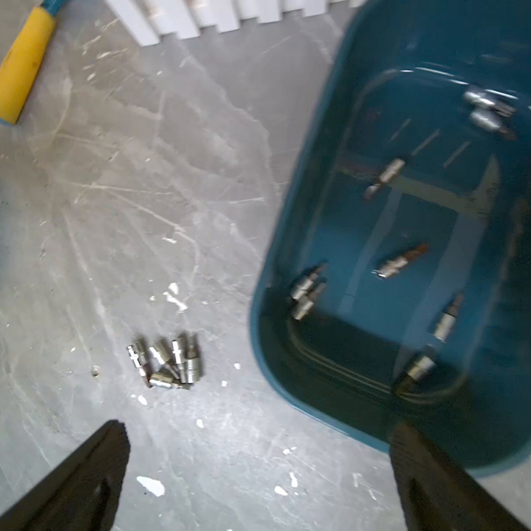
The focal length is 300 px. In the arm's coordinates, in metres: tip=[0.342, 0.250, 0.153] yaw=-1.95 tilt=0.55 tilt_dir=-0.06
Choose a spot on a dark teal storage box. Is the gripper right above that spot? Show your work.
Dark teal storage box: at (523, 211)
Where the gripper would land: (285, 355)
Gap right in the image: about 0.161 m
Gap up in the image: about 0.093 m
Image right, in the arm's axes = (cos(yaw), sin(yaw)) = (cos(-1.95), sin(-1.95)) = (-0.370, -0.929)
Image up, in the arm's axes = (-sin(yaw), cos(yaw)) = (0.929, -0.370)
Move = gap right * image right + gap up * image up = 0.161 * (-0.370, -0.929) + 0.093 * (0.929, -0.370) = (0.027, -0.184) m
Goal = tip + move = (0.342, 0.250) + (0.027, -0.184) = (0.369, 0.066) m
Distance to move = sqrt(0.027^2 + (-0.184)^2) = 0.186 m
Lined up (within 0.02 m)? 0.186 >= 0.02, so no
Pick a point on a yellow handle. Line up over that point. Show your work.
Yellow handle: at (10, 89)
Where the gripper would land: (285, 355)
Gap right in the image: about -0.250 m
Gap up in the image: about 0.209 m
Image right, in the arm's axes = (cos(yaw), sin(yaw)) = (cos(-1.95), sin(-1.95)) = (-0.370, -0.929)
Image up, in the arm's axes = (-sin(yaw), cos(yaw)) = (0.929, -0.370)
Move = gap right * image right + gap up * image up = -0.250 * (-0.370, -0.929) + 0.209 * (0.929, -0.370) = (0.287, 0.155) m
Goal = tip + move = (0.342, 0.250) + (0.287, 0.155) = (0.629, 0.405) m
Distance to move = sqrt(0.287^2 + 0.155^2) = 0.326 m
Lined up already (within 0.02 m)? 0.326 >= 0.02, so no
